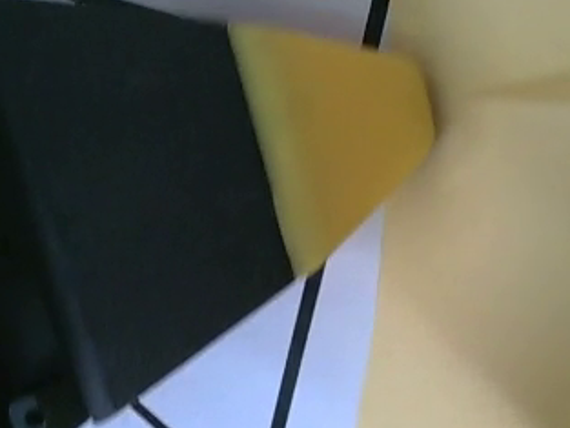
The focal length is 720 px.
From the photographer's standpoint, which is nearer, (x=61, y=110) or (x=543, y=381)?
(x=61, y=110)

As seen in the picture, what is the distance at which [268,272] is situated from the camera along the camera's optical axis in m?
0.098

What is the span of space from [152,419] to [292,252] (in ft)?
0.360

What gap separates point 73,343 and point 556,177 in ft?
0.246

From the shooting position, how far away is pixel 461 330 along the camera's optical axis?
124 millimetres

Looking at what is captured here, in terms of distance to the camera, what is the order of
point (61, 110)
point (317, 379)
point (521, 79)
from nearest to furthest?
point (61, 110), point (521, 79), point (317, 379)

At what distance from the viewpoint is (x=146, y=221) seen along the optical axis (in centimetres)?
9.4

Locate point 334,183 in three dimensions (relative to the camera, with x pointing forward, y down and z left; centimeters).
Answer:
(10.1, -0.4, -0.7)

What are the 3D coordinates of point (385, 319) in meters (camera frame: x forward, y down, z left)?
(0.135, 0.020, -0.019)

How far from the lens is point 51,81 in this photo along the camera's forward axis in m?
0.090

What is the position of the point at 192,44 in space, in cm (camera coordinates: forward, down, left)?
(9.3, -2.1, 1.2)

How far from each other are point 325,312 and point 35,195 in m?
0.071

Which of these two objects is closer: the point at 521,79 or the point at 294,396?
the point at 521,79

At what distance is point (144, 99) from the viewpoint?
9.2 centimetres

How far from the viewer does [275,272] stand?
9.8cm

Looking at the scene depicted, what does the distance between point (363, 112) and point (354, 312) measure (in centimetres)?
4.7

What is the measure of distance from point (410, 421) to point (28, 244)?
0.077 metres

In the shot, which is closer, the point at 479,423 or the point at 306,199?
the point at 306,199

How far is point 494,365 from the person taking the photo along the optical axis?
0.393ft

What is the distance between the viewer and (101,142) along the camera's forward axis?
92 mm

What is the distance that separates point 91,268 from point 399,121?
0.053 metres

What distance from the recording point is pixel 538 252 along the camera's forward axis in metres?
0.113

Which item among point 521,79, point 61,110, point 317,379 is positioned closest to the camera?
point 61,110
